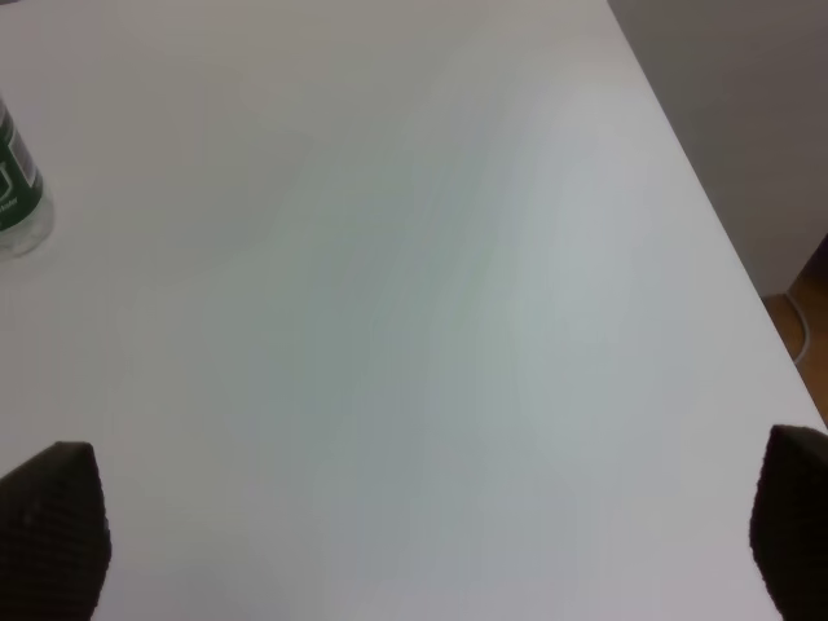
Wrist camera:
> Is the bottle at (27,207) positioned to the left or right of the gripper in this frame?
Left
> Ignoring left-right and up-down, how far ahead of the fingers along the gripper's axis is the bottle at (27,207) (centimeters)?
30.2 cm
